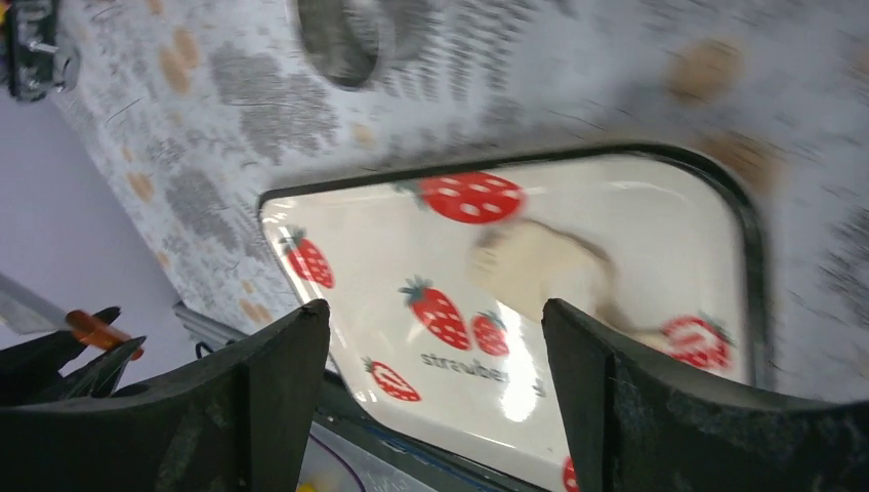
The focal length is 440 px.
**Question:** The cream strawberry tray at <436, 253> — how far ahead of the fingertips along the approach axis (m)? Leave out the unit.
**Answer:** 0.100

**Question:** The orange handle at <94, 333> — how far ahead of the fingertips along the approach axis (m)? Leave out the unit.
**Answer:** 0.082

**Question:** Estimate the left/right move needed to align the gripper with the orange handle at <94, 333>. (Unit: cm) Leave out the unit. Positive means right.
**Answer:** -25.9

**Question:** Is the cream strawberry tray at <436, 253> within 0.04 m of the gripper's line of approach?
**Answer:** No.

